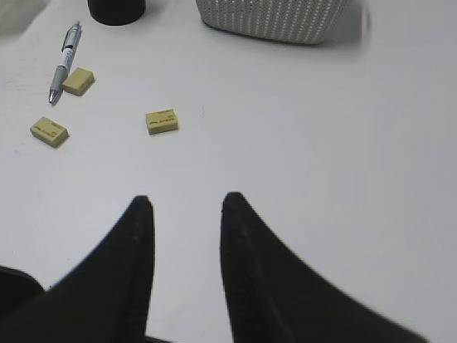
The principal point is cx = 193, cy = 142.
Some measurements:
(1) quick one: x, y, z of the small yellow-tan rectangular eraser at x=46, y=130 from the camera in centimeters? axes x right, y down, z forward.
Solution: -14.8, -1.2, 41.4
